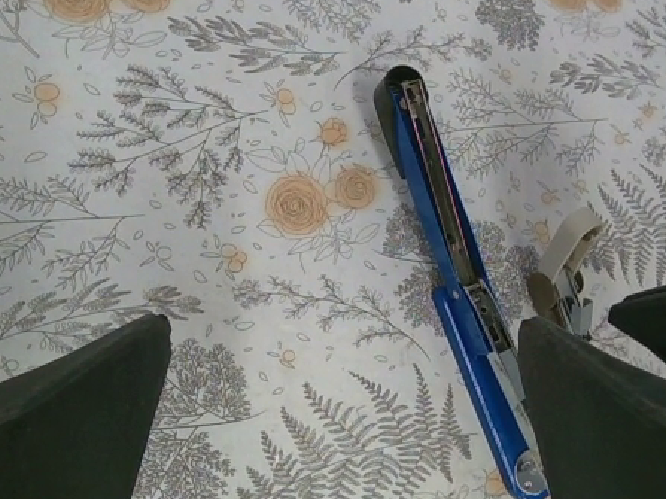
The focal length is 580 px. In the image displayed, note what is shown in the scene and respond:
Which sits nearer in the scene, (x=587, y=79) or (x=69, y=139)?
(x=69, y=139)

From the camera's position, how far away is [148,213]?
1.114 feet

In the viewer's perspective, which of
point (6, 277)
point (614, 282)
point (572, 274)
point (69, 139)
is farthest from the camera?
point (614, 282)

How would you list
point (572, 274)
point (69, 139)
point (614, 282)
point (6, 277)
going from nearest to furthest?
1. point (6, 277)
2. point (69, 139)
3. point (572, 274)
4. point (614, 282)

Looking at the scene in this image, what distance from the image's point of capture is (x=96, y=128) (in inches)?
13.37

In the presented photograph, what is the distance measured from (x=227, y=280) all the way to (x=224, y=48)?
0.484 ft

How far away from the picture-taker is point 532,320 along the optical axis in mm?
139

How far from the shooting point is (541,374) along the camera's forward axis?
0.13 metres

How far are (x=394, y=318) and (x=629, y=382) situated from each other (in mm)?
275

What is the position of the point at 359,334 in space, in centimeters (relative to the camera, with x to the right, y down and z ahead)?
(1.7, 5.3, 36.1)

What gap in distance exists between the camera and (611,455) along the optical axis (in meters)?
0.10

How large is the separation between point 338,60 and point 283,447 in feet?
0.82

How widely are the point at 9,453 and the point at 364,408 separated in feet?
0.94

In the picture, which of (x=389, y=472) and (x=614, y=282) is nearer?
(x=389, y=472)

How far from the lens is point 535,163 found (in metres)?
0.42

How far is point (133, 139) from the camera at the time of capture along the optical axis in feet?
1.13

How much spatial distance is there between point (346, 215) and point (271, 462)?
6.15 inches

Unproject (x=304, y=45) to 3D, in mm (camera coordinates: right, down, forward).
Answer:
(-19, -135, 384)

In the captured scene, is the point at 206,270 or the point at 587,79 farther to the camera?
the point at 587,79

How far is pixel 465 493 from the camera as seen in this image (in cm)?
36.3

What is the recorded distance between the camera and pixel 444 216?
354 millimetres

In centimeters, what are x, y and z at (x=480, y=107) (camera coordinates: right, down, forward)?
(10.6, -10.2, 41.4)

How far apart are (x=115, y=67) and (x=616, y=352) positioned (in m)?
0.39
